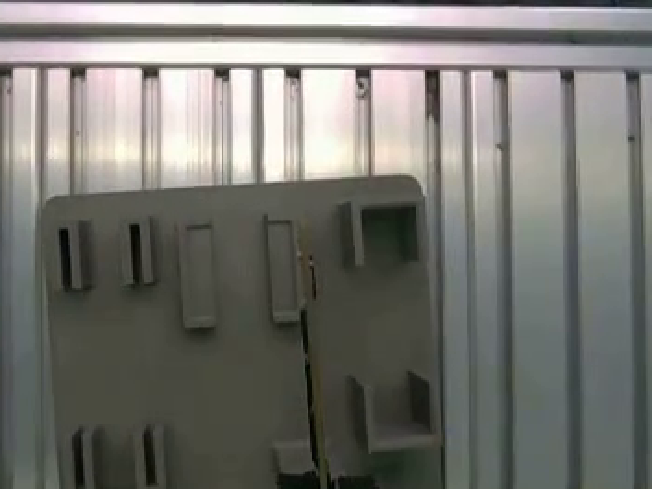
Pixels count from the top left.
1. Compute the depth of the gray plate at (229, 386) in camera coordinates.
Estimated at 0.395 meters.
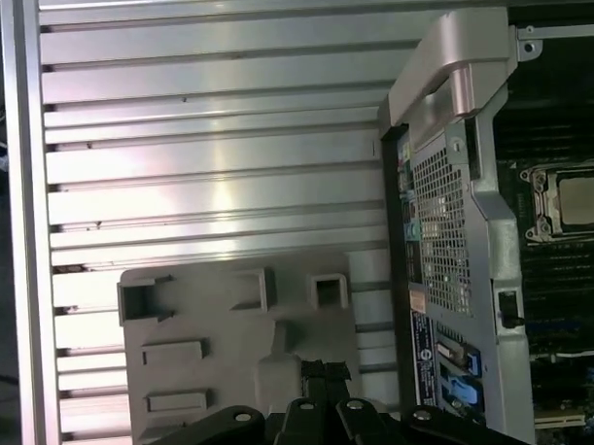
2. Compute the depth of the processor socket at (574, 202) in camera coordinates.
Estimated at 0.354 meters.
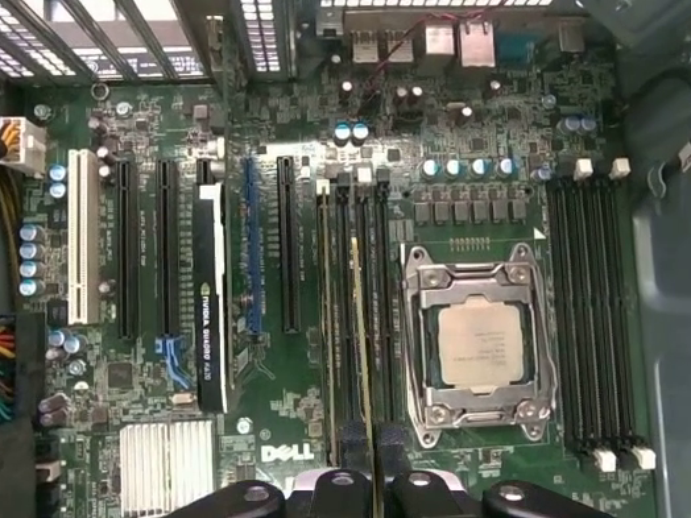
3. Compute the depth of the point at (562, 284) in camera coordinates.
Estimated at 0.277 meters.
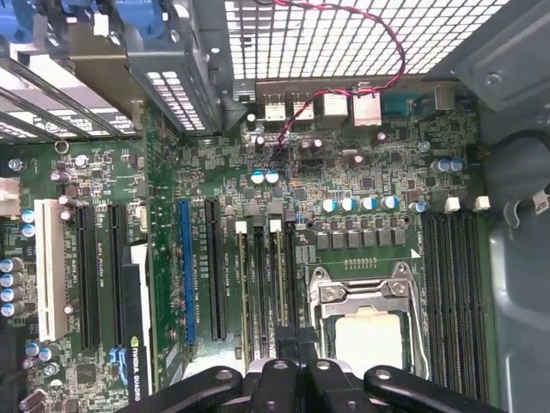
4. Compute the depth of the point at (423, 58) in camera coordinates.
Estimated at 0.177 meters.
